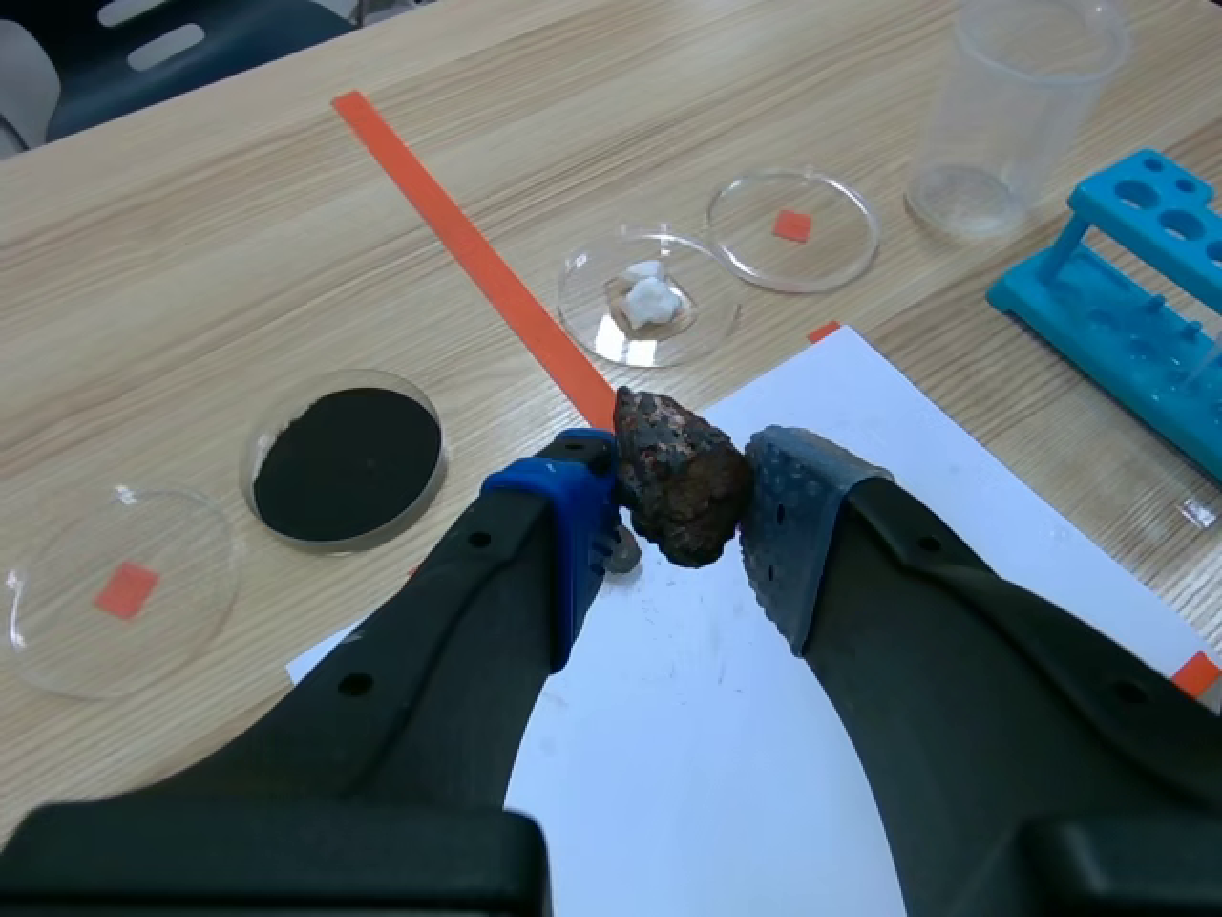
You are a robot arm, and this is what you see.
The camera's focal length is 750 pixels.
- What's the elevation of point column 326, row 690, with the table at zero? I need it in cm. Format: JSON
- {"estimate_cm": 21}
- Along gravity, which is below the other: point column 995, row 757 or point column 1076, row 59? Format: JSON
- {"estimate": "point column 1076, row 59"}
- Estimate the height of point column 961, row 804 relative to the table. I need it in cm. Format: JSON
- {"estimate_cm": 19}
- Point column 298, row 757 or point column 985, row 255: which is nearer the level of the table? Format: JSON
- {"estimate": "point column 985, row 255"}
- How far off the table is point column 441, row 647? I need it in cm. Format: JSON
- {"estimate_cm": 20}
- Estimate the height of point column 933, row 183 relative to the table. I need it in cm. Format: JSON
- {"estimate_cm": 2}
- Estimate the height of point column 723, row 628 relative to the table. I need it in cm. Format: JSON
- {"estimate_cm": 0}
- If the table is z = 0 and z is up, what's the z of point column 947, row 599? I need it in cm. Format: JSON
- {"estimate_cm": 20}
